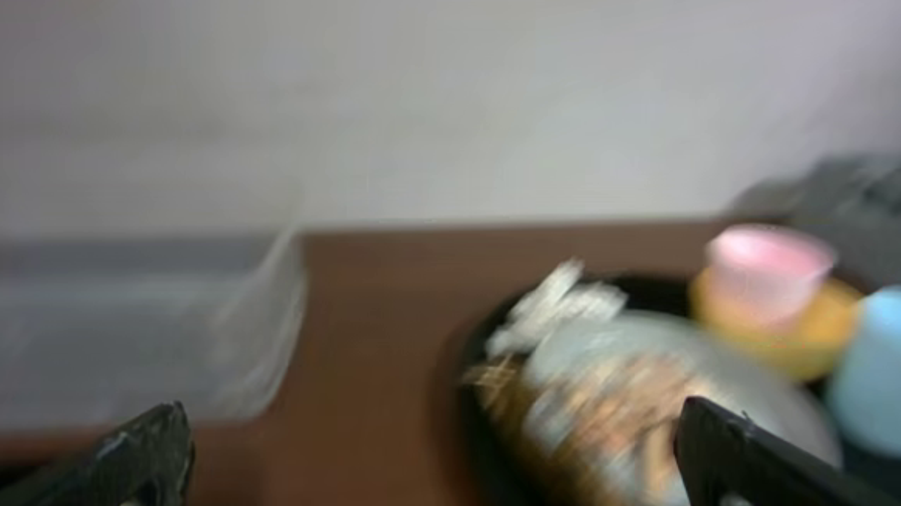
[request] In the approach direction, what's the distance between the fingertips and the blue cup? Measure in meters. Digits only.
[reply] 0.172
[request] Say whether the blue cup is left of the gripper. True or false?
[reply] false
